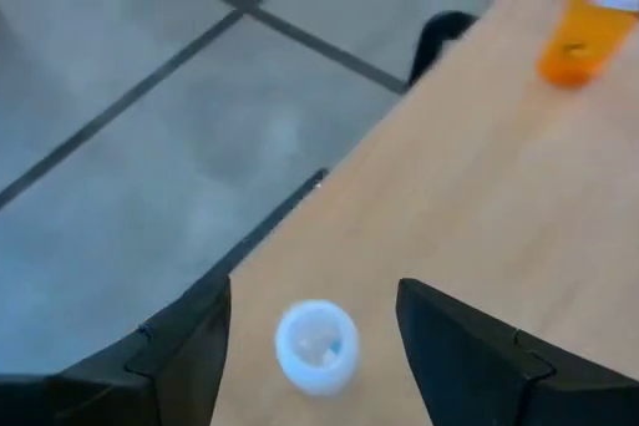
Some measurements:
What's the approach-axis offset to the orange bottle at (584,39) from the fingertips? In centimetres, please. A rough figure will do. 19 cm forward.
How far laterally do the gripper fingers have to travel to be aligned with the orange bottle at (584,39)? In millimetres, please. I'd say 183 mm right.
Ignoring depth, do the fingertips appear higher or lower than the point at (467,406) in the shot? In the shot, the fingertips appear higher than the point at (467,406).
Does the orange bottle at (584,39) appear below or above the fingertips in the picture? The orange bottle at (584,39) appears above the fingertips in the picture.
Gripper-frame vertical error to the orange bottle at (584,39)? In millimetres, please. The gripper should go 82 mm up.
